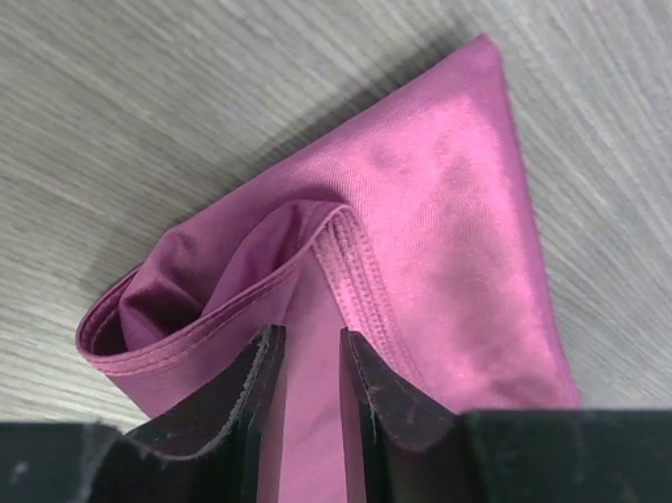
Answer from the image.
distance camera pixel (251, 327)
Report lengths in centimetres. -> 15.5
Pixel (367, 297) or pixel (248, 130): which one is nearer the camera? -> pixel (248, 130)
Based on this photo, what's the distance between pixel (367, 297) and pixel (289, 293) (centimetres)? -> 4.0
What is the range offset of pixel (289, 293) behind pixel (189, 5) (centimetres)? -> 3.4
Which of the two, pixel (20, 220) or pixel (500, 388), is further from the camera? -> pixel (500, 388)
